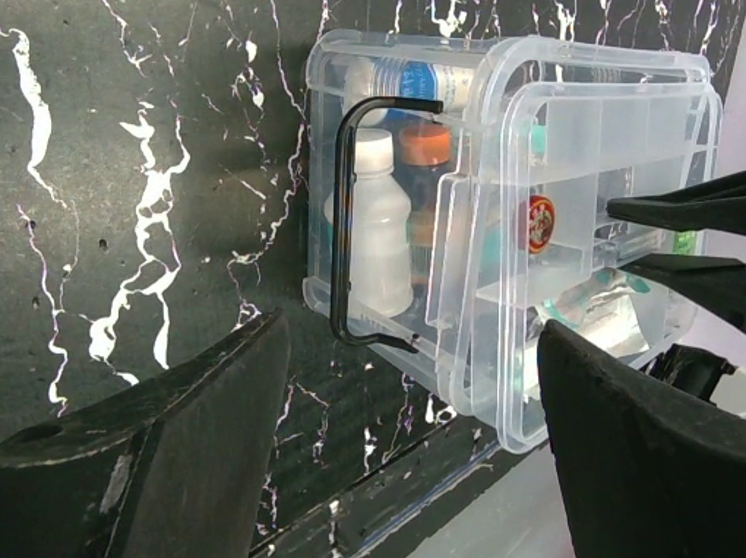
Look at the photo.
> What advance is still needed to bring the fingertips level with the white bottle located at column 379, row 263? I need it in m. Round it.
about 0.11 m
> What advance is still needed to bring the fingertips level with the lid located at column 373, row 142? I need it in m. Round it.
about 0.14 m
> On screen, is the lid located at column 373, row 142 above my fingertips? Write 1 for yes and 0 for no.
1
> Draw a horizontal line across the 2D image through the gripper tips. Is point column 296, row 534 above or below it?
below
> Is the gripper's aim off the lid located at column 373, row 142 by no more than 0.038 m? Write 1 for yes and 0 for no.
0
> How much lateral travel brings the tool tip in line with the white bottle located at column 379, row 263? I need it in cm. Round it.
left by 2 cm
